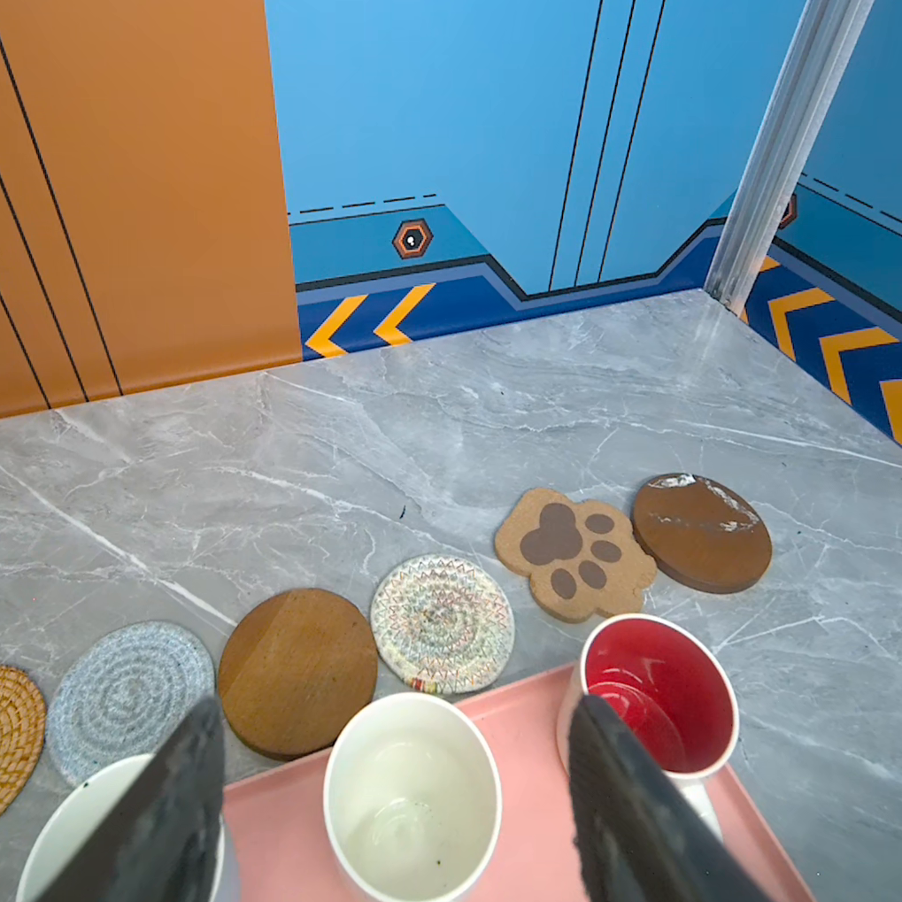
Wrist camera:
**In end-effector terms, how much left/right and up/down until the tool tip points at the plain white cup at (412,798)? Roughly is fine.**
1 cm to the right, 26 cm down.

**Is the red-inside cup at (660,695) to your left, gripper-wise?**
No.

**fingertips to the plain white cup at (412,798), forward component along the tool axis only? Roughly is fine.**
15 cm.

**Tell me how much farther the gripper must advance to line up with the red-inside cup at (660,695). Roughly is fine.**
20 cm.

